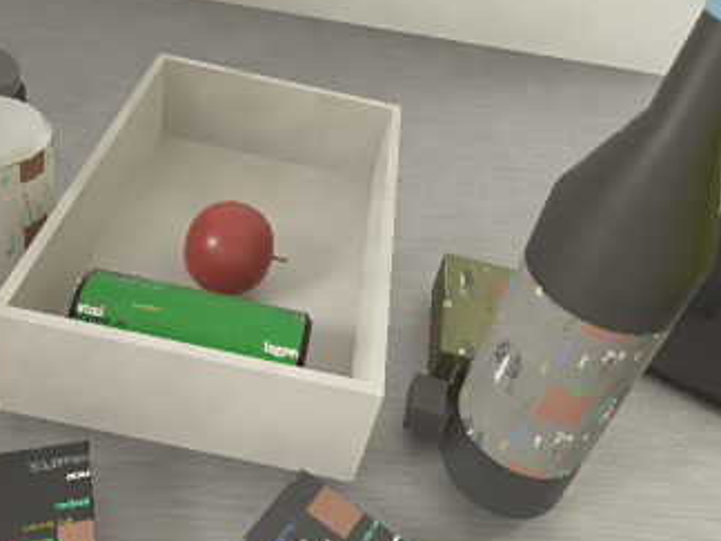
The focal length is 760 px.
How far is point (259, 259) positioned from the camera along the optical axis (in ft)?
1.581

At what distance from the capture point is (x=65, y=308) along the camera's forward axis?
1.559ft

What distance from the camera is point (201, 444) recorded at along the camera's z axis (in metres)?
0.423

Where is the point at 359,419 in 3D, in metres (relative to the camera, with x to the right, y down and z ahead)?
(-0.001, 0.076, 0.399)

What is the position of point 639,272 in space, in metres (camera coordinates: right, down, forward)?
(0.115, 0.000, 0.320)

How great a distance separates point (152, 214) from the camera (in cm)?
55.8

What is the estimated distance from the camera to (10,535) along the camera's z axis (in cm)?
33.0

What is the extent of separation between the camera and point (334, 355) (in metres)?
0.497

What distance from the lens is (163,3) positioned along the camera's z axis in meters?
0.833

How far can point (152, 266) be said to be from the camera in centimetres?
51.9

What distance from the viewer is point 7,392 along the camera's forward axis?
0.408 m
